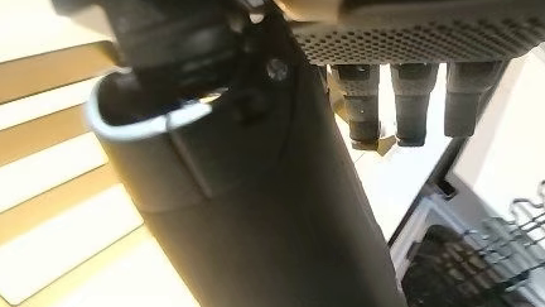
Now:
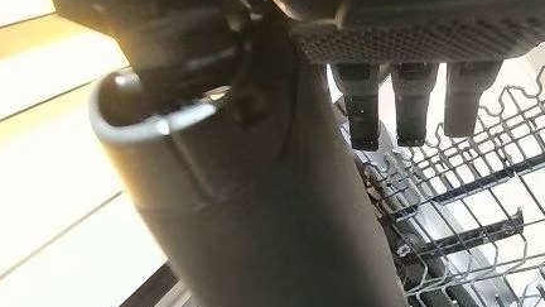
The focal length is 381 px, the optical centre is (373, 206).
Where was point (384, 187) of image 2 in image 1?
[487, 255]
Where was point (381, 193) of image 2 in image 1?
[485, 262]
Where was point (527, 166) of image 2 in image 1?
out of view
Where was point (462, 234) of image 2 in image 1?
out of view
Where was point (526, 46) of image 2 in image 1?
on the gripper
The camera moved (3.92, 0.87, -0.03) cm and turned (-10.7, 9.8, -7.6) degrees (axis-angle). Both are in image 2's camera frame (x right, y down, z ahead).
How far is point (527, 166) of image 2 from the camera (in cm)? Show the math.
Same point in image 1: out of view, so can't triangulate
Depth by eye ≈ 39.8 cm
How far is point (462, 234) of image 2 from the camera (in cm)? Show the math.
Same point in image 1: out of view, so can't triangulate
Depth by eye ≈ 50.7 cm
